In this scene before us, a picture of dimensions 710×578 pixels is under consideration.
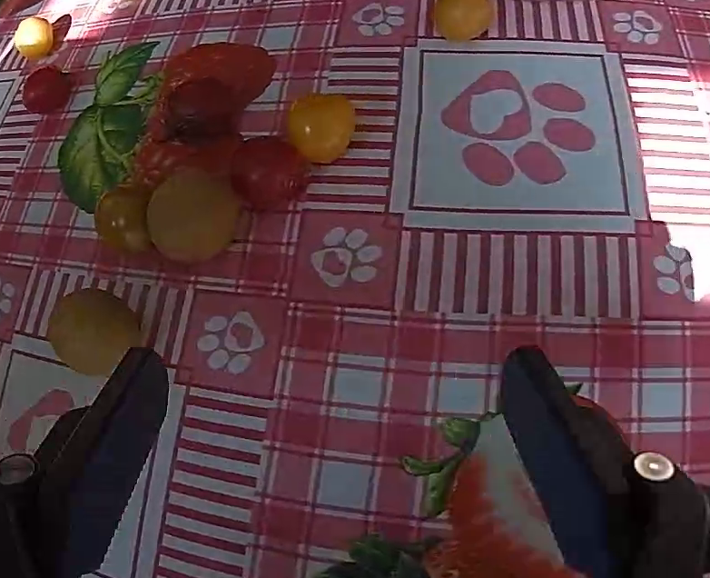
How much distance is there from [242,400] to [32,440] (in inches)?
2.93

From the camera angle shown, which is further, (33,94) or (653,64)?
(33,94)

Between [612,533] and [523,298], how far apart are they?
0.268 feet

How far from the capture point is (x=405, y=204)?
160 mm

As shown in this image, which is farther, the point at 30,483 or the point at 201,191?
the point at 201,191

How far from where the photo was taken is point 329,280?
0.510 feet

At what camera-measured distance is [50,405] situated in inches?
6.15

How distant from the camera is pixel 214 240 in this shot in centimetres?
14.8

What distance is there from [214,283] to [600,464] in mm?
118

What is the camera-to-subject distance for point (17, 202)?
0.19 metres

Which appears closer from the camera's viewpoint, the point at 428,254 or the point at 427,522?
the point at 427,522

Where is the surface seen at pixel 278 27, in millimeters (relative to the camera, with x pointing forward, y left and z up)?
(193, 29, 98)

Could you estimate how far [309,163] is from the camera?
160mm

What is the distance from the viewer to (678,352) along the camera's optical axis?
131 mm

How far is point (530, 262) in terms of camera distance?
14.7 centimetres

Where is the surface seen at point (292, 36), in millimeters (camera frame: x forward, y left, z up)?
(190, 23, 92)

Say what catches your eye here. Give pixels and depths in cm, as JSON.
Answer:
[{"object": "yellow fruit", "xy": [94, 329], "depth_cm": 14.2}]
